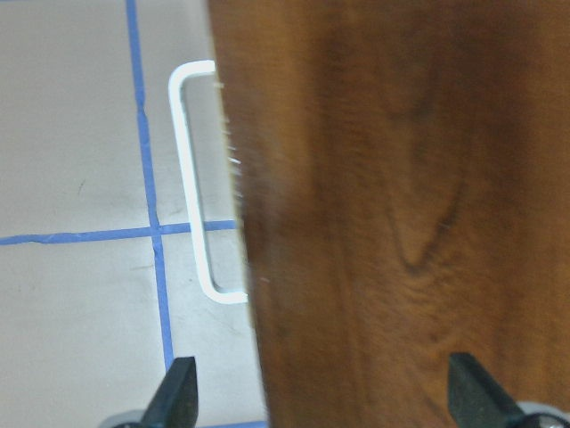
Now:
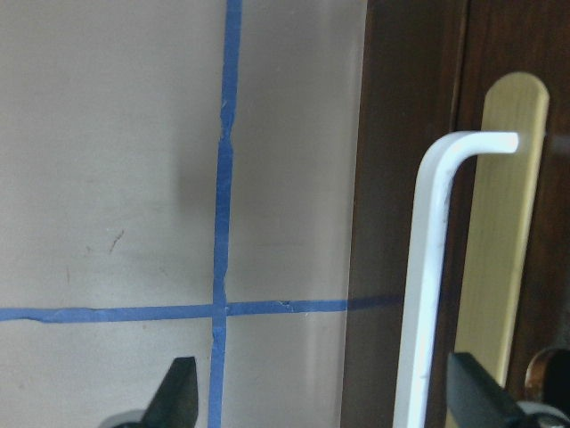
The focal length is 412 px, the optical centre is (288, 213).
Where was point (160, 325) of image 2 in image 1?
[117, 242]
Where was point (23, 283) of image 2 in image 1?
[28, 218]
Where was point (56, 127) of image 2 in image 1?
[37, 117]
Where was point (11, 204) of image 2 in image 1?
[16, 168]
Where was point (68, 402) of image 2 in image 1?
[63, 298]
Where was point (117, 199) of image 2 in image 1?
[79, 159]
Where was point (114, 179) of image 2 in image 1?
[76, 147]
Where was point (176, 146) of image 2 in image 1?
[112, 121]
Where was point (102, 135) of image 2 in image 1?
[65, 119]
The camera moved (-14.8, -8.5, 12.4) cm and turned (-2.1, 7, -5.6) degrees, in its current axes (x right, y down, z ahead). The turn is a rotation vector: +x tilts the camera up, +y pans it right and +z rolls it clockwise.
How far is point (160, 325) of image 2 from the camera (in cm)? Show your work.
Match in image 1: (117, 242)
Lens distortion: small
With the camera's turn undone = (117, 242) rotated by (2.1, -7, 5.6) degrees = (53, 208)
Parallax in y = 208 - 325 = -117 px
Pixels from centre = 208 - 213 = -5 px
Depth = (focal length × move down - pixels from centre × move ahead) / parallax = (412 × (-8.5) - (-5) × 12.4) / (-117) = (-3502 - (-62)) / (-117) = -3440 / (-117) = 29.4 cm
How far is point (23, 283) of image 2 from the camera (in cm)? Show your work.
Match in image 1: (28, 218)
Lens distortion: small
With the camera's turn undone = (28, 218) rotated by (2.1, -7, 5.6) degrees = (-47, 172)
Parallax in y = 172 - 283 = -111 px
Pixels from centre = 172 - 213 = -41 px
Depth = (focal length × move down - pixels from centre × move ahead) / parallax = (412 × (-8.5) - (-41) × 12.4) / (-111) = (-3502 - (-508.4)) / (-111) = -2993.6 / (-111) = 27.0 cm
